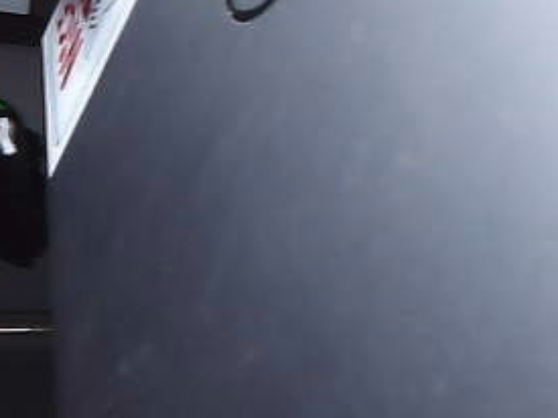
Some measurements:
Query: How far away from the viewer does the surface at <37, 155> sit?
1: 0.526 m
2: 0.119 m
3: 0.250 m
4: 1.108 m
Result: 1
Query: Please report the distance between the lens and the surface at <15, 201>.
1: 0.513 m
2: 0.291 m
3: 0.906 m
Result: 1
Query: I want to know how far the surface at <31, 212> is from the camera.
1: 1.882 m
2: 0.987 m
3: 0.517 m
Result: 3
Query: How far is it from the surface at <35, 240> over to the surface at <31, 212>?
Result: 0.018 m
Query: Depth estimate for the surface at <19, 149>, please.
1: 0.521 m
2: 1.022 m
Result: 1
